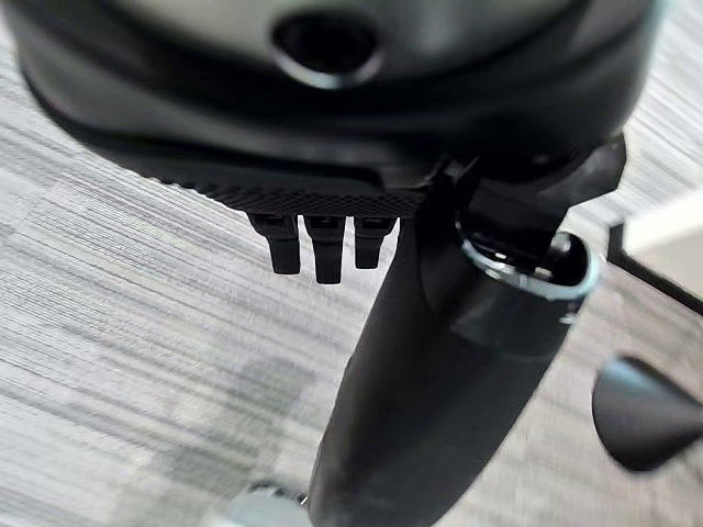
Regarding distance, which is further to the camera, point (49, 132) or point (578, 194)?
point (49, 132)

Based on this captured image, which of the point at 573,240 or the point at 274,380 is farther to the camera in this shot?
the point at 274,380

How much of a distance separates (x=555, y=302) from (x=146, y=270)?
0.60 metres

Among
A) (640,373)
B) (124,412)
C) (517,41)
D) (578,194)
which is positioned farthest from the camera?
(640,373)

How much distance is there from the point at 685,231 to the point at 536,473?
64.9 centimetres

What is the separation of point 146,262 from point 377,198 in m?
0.57

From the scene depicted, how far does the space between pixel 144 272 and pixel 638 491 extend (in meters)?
0.99

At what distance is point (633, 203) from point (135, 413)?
1.07 meters

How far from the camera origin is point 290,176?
0.216 feet

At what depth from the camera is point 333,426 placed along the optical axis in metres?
0.12

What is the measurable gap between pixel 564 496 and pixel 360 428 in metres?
0.71

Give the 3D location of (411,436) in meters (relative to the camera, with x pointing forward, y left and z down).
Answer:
(0.095, -0.013, 0.046)

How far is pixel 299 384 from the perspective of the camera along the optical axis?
0.54m

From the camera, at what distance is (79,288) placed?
19.75 inches

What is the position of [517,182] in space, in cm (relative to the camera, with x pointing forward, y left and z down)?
(6.8, -3.1, -1.9)

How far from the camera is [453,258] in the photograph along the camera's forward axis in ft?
0.24

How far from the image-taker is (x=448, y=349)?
0.265 ft

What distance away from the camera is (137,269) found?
0.53 metres

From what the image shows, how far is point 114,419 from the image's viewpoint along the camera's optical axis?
0.48 metres

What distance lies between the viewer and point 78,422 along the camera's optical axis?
18.37 inches

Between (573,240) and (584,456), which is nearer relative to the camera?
(573,240)

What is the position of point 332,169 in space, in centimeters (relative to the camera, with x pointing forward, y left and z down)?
(6.4, 0.7, -2.1)

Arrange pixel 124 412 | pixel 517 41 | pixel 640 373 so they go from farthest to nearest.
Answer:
pixel 640 373
pixel 124 412
pixel 517 41
